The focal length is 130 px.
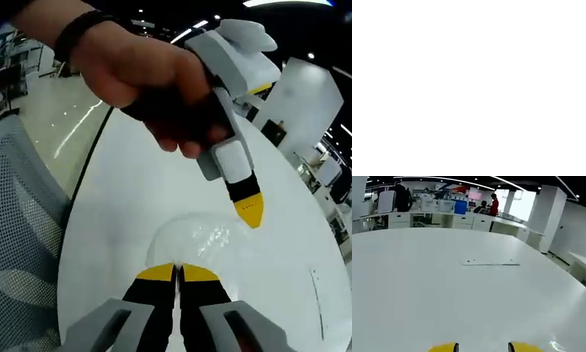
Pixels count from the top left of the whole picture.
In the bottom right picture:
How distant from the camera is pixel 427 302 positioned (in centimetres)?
29.0

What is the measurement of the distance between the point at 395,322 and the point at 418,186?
7551 millimetres

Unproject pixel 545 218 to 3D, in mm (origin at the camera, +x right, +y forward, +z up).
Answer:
(2623, 3774, 1727)

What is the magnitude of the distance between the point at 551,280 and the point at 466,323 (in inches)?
20.00

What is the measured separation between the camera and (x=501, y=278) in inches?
17.72

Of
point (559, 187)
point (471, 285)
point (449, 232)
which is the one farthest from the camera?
point (559, 187)

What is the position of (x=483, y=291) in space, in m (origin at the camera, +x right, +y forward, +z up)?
(0.043, 0.370, -0.080)

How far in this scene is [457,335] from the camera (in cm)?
22.6

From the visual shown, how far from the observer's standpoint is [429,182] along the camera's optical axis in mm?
5763

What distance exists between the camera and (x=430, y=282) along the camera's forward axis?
362 mm

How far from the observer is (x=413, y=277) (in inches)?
14.51

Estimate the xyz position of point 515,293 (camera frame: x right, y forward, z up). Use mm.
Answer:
(152, 389, -92)

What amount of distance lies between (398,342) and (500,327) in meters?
0.22

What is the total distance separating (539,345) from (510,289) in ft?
0.70

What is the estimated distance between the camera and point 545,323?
283 mm

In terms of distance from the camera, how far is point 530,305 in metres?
0.34

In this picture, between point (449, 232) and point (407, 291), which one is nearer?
point (407, 291)

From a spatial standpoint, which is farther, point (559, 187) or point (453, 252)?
point (559, 187)

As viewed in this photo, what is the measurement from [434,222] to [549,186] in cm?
440.5

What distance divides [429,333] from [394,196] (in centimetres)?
240.8

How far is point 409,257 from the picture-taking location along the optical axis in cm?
47.7

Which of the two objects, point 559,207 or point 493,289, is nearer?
point 493,289

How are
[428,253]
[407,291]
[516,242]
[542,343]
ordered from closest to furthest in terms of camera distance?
[542,343] → [407,291] → [428,253] → [516,242]
